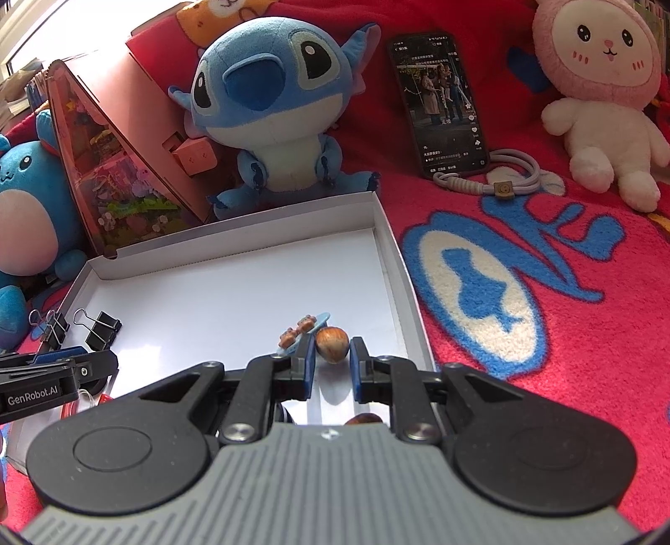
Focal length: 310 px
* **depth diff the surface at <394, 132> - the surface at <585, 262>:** 0.13 m.
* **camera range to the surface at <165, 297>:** 0.24 m.
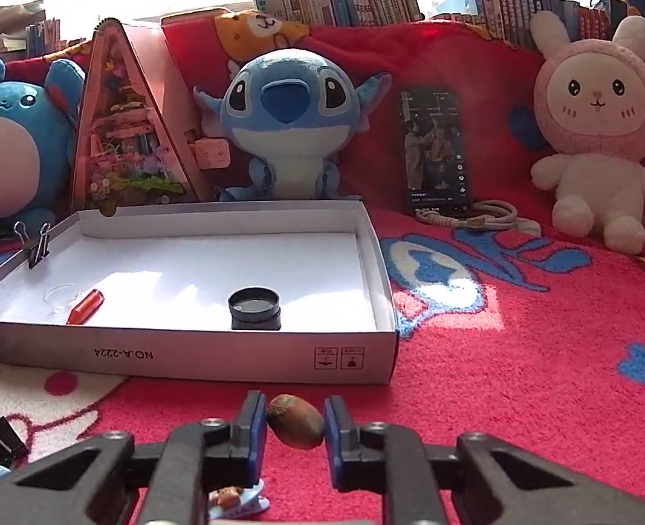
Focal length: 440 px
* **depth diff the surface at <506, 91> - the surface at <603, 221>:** 0.09 m.
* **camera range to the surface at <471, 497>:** 0.07 m.
